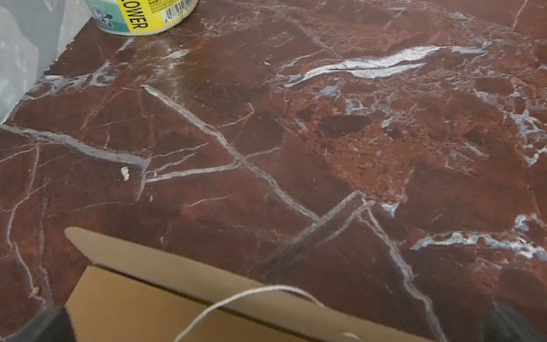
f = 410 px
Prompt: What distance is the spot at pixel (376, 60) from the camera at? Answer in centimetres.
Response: 25.0 centimetres.

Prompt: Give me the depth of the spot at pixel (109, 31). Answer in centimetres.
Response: Depth: 28.9 centimetres.

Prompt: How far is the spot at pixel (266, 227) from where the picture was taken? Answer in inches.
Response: About 7.9 inches.

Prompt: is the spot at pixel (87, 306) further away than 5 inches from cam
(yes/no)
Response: Yes.

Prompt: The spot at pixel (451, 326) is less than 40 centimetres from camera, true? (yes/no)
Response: Yes.

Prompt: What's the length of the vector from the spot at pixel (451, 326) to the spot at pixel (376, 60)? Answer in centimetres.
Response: That's roughly 14.4 centimetres.

